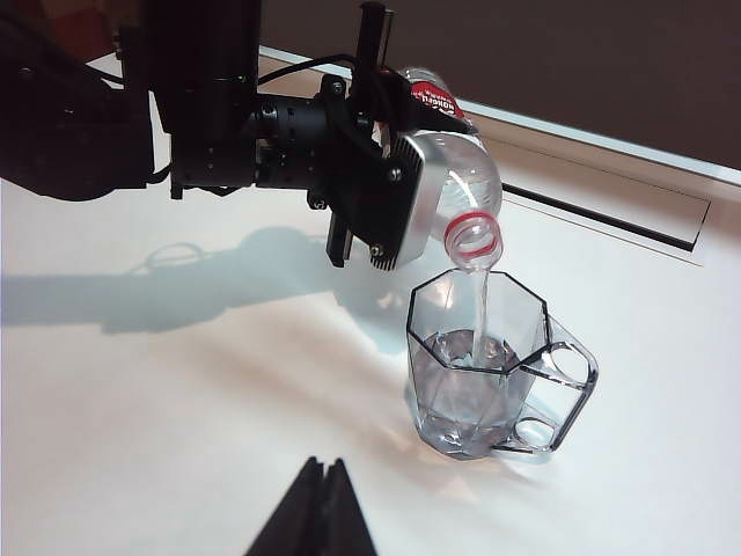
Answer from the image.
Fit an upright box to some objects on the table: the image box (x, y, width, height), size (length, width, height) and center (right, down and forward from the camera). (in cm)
clear plastic cup: [408, 269, 189, 190], [14.6, 8.5, 10.1], [9.5, 5.6, 33.0] cm

